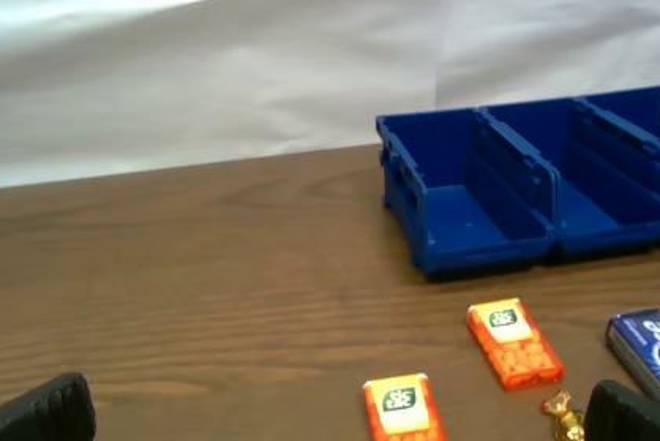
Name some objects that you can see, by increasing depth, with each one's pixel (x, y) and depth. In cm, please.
- orange tic tac box: [506, 332]; 32.8 cm
- blue plastic bin: [461, 195]; 50.1 cm

